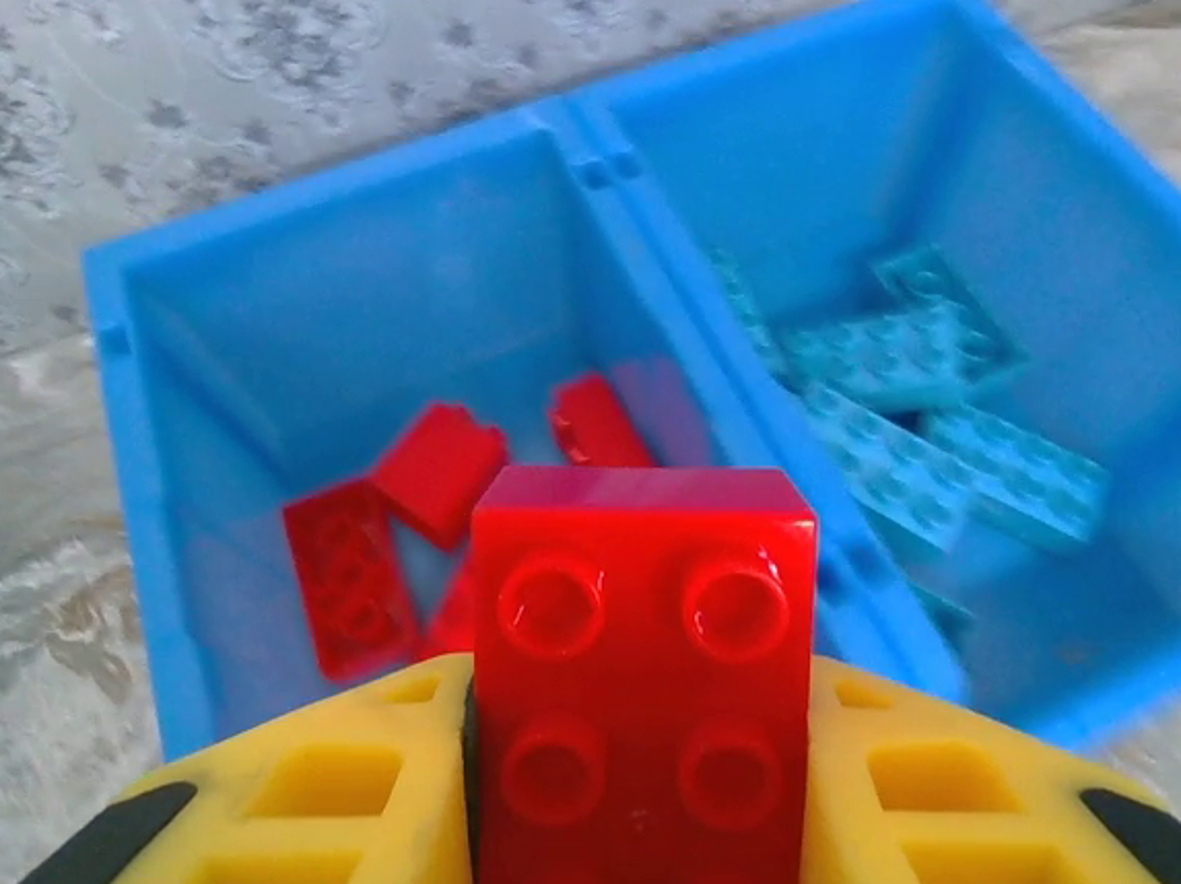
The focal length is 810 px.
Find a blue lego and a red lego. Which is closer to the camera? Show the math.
Blue lego: pixel (1039, 491), depth ≈ 28.8 cm
Red lego: pixel (646, 594), depth ≈ 7.3 cm
Compare the depths: 7.3 < 28.8
Closer to the camera: red lego
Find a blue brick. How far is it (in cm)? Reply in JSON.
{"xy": [912, 483], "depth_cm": 26.5}
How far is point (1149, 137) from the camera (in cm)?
40.2
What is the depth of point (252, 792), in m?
0.06
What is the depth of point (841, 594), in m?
0.18
